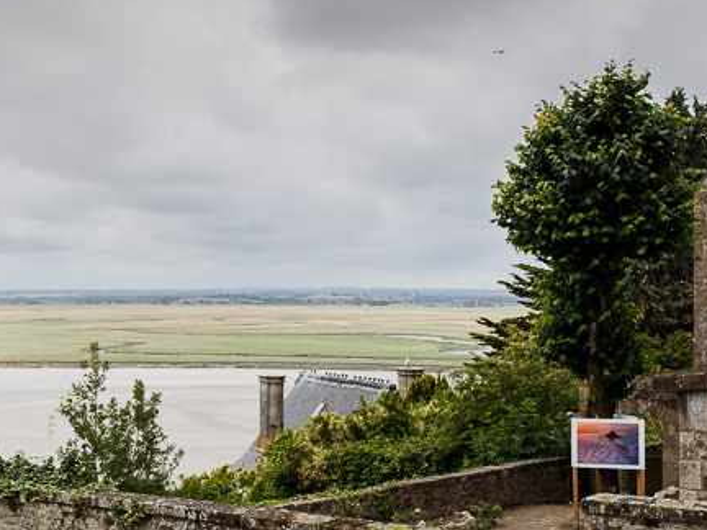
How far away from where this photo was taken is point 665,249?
17893mm

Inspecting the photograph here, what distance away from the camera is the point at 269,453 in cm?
2113

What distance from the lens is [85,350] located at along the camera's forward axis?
25082mm

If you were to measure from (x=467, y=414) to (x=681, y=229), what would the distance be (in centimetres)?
555

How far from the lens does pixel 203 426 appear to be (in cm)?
6180

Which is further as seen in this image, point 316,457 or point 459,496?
point 316,457

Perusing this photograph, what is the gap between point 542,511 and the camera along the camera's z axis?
16.2 m

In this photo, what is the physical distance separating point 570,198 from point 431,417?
6.10m

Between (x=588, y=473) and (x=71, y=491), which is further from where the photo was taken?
(x=588, y=473)

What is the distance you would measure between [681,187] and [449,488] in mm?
7076

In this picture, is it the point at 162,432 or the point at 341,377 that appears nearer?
the point at 162,432

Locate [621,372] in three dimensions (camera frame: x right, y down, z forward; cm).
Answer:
(491, 197, 1824)

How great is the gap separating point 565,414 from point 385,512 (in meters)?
6.84

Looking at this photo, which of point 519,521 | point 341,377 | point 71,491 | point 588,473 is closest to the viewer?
point 71,491

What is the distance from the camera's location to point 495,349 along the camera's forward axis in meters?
34.5

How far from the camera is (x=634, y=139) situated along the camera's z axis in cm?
1776

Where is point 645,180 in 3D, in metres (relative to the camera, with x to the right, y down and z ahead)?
(5.15, -1.49, 17.60)

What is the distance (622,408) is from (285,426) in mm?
23992

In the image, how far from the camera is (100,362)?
904 inches

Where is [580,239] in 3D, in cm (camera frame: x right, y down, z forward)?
(406, -46, 1797)

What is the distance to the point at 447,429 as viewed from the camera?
20.1 metres

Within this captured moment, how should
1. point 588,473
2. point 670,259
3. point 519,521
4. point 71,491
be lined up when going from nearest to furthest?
point 71,491 → point 519,521 → point 588,473 → point 670,259

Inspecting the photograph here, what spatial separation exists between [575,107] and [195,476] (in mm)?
11642
